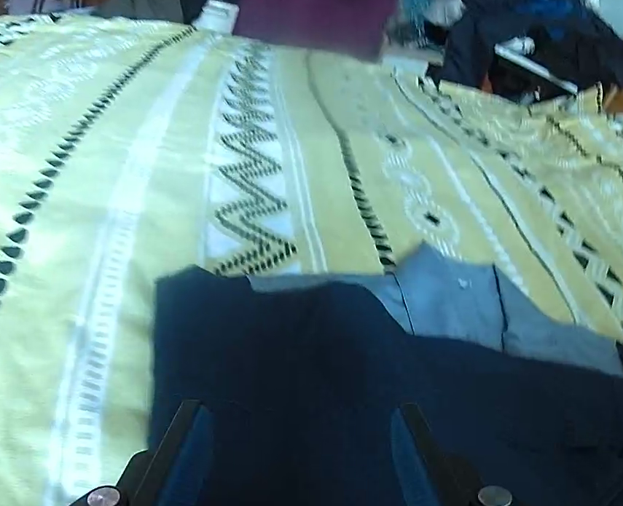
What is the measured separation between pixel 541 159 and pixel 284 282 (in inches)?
30.46

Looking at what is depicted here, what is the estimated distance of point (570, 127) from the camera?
3.549 feet

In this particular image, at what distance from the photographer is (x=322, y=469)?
0.680 feet

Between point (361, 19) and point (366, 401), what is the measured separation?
53.63 inches

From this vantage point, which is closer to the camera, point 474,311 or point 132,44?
point 474,311

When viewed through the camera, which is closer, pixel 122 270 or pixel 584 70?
pixel 122 270

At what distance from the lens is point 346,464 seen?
0.693 ft

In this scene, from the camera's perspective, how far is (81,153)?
41.0 cm

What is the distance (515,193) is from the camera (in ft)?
2.159

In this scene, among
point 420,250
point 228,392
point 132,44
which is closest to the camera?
point 228,392

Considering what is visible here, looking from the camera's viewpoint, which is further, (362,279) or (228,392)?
(362,279)

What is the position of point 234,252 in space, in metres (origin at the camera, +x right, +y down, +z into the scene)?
(-0.061, -0.001, 0.359)

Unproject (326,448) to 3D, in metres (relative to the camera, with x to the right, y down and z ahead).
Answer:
(0.008, 0.100, 0.218)

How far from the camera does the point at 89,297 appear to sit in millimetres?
277

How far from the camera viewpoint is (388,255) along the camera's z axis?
415 millimetres

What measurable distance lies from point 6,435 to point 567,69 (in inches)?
66.42

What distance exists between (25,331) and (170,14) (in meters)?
1.278

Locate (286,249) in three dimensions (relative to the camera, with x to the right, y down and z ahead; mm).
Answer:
(-21, -3, 379)

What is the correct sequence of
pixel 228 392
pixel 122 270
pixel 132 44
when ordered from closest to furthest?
pixel 228 392, pixel 122 270, pixel 132 44

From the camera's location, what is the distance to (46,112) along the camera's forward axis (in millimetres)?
467

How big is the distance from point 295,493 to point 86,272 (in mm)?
207

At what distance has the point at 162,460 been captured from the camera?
8.6 centimetres

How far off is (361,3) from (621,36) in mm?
1002
